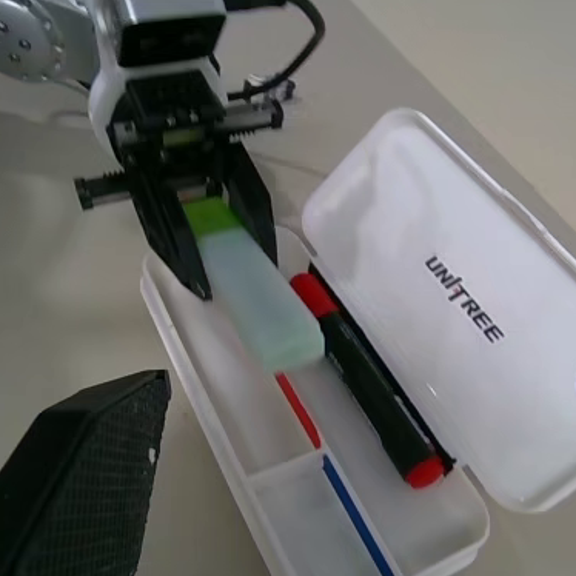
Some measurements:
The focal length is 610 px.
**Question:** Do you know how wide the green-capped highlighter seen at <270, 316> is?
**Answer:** Roughly 1.1 in

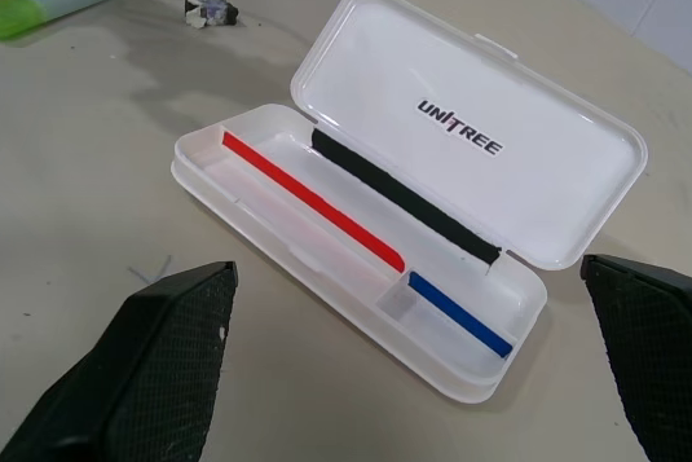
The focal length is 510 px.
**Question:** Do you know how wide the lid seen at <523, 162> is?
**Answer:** Roughly 3.7 in

